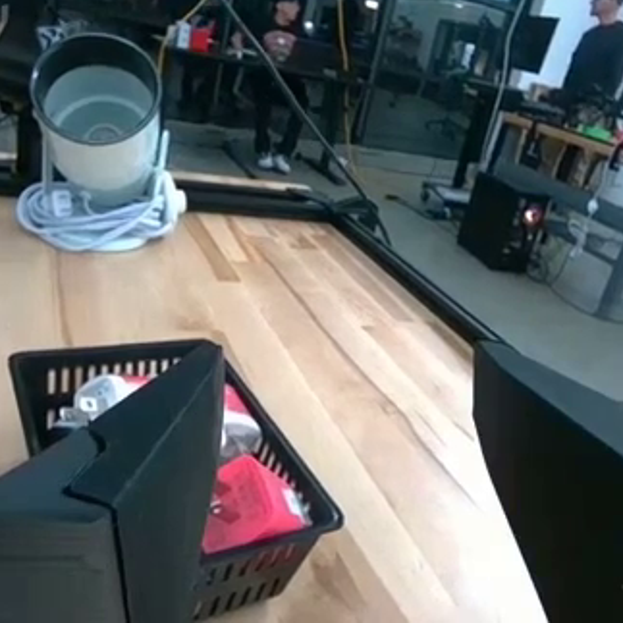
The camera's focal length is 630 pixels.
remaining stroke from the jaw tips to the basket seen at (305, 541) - 108 mm
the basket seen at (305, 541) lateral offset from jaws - 10 mm to the left
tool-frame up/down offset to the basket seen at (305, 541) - 138 mm down
